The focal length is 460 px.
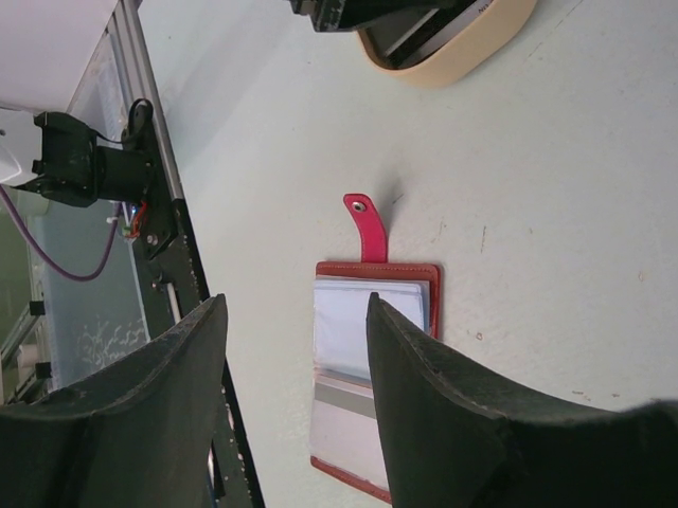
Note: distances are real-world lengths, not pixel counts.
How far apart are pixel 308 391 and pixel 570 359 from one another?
19.7cm

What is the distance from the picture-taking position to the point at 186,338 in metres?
0.100

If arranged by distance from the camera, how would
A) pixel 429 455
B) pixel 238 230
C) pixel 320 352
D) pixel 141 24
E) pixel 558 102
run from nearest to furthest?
pixel 429 455 < pixel 558 102 < pixel 320 352 < pixel 238 230 < pixel 141 24

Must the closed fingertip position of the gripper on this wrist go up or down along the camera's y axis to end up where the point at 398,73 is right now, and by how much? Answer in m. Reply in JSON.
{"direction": "up", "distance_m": 0.124}

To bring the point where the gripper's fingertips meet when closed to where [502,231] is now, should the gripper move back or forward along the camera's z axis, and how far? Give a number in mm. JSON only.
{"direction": "forward", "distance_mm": 122}

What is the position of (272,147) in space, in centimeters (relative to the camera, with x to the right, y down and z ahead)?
(-6.0, -9.6, 40.9)

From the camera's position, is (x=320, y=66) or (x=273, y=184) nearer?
(x=320, y=66)

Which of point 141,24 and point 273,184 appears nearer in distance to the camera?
point 273,184

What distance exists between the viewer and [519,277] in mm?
264

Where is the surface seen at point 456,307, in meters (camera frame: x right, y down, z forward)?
(0.071, 0.033, 0.288)

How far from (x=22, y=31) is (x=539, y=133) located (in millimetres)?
741

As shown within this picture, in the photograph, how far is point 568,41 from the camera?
25.3 cm

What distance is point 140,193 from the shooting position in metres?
0.530

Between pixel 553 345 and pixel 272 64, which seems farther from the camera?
pixel 272 64

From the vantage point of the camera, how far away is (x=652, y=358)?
224mm

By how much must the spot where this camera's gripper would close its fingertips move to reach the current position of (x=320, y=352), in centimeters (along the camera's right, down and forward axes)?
(0.0, 5.8, 19.8)

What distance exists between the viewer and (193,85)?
0.505 m

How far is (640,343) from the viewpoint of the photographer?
22.7 centimetres

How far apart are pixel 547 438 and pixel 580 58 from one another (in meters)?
0.260

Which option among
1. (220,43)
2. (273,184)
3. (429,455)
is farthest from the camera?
(220,43)

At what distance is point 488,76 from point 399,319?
0.704ft

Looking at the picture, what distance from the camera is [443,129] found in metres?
0.299

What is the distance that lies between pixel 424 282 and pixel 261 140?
21.7cm

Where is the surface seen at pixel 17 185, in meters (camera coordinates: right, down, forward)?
(-0.323, -0.069, 0.430)

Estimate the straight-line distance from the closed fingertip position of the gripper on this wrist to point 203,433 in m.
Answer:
0.054

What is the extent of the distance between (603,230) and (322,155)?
20.5cm

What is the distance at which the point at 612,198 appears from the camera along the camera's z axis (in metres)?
0.237
